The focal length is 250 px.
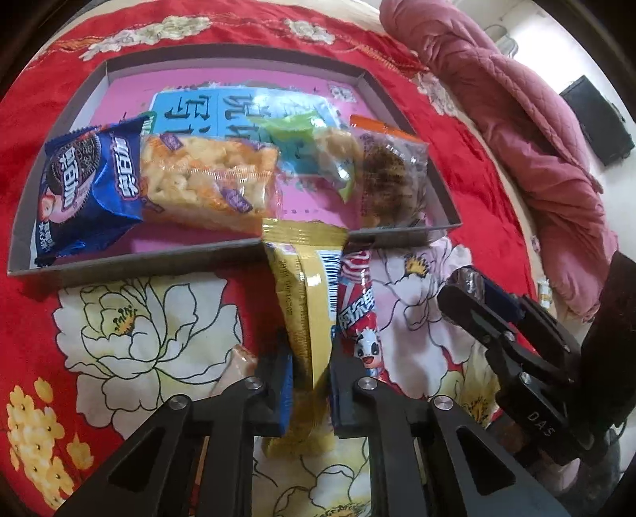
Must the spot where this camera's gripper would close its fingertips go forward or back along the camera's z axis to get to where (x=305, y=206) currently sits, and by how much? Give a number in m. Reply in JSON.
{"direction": "forward", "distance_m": 0.022}

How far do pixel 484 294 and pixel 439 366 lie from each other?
0.06 metres

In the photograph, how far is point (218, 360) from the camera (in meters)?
0.11

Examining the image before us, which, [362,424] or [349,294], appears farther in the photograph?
[349,294]

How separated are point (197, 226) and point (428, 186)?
184 millimetres

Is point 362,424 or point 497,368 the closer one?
point 362,424

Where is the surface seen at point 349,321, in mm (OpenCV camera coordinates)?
(19, 25, 123)

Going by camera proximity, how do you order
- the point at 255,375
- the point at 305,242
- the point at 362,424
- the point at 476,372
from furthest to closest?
the point at 476,372 → the point at 305,242 → the point at 255,375 → the point at 362,424

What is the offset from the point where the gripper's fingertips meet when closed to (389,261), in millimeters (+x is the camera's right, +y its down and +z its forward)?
(54, -42, 35)

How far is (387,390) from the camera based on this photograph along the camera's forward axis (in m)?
0.07

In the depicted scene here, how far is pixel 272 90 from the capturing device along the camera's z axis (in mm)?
184

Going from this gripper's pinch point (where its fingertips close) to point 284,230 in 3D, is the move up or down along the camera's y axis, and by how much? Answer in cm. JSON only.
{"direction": "up", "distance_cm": 5.3}

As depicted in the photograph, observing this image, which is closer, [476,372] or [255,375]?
[255,375]

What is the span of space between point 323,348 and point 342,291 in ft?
0.14

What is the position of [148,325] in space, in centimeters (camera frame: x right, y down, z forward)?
(-8.1, 2.6, 10.0)

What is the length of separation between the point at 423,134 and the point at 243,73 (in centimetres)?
21.9

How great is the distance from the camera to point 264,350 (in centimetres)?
12.0

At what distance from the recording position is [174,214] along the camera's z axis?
0.329 ft

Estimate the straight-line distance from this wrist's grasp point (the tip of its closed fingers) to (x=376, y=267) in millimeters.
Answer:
64

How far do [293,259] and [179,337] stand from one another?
6.8cm

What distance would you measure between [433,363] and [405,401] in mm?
99

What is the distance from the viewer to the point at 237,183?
0.11 metres

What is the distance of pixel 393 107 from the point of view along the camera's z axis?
0.670 ft

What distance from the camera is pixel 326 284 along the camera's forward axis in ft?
0.33

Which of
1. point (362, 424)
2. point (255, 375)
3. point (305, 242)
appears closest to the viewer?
point (362, 424)

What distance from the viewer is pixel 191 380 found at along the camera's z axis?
0.332 feet

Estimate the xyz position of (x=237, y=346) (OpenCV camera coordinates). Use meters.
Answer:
(-0.037, 0.036, 0.114)
